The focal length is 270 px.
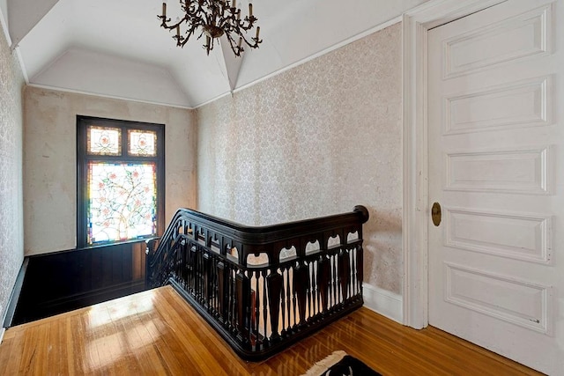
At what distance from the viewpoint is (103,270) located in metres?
4.40

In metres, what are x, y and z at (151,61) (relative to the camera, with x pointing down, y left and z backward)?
(-2.04, 2.10, -4.39)

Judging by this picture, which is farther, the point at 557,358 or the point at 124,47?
the point at 124,47

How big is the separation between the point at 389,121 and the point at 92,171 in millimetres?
4379

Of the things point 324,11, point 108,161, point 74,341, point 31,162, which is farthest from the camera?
point 108,161

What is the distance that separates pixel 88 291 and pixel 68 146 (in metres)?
2.26

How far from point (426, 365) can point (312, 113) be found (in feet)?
7.24

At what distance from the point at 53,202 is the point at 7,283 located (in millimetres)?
1839

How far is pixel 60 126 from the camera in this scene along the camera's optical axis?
156 inches

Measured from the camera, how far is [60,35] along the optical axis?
10.6 ft

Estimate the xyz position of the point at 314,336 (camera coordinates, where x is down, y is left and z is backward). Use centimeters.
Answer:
(104, -22, -191)

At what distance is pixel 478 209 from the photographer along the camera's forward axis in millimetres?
1774

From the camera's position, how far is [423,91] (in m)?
2.00

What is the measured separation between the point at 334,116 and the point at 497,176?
52.4 inches

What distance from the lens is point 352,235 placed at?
95.0 inches

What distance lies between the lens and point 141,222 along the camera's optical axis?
15.5 feet

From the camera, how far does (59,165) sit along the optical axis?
13.0 feet

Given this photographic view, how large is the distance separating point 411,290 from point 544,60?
1.60 meters

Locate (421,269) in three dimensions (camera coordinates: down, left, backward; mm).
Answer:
(596, -1027, -2010)

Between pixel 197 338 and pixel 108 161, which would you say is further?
pixel 108 161

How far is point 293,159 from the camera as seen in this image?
9.87 ft

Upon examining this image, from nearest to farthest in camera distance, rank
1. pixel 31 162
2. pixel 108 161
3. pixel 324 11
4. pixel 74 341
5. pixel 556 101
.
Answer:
pixel 556 101 → pixel 74 341 → pixel 324 11 → pixel 31 162 → pixel 108 161

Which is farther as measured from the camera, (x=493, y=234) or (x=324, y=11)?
(x=324, y=11)
